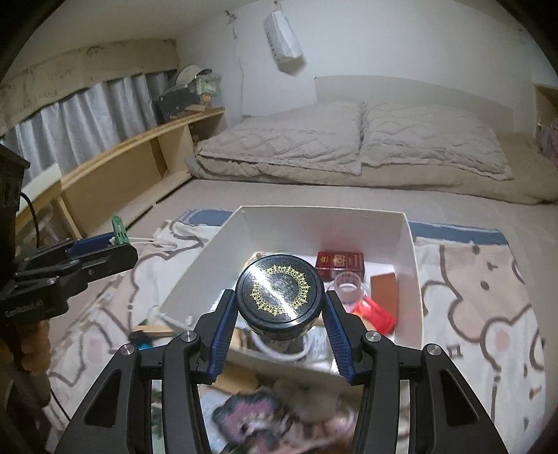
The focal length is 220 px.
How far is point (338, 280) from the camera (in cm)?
33.2
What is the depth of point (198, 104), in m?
0.899
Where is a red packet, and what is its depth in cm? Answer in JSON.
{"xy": [340, 262], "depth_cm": 36.7}
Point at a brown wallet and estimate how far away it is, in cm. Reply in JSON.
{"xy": [384, 292], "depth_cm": 30.6}
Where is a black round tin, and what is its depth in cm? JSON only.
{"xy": [279, 292], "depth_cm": 10.9}
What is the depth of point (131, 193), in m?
0.876
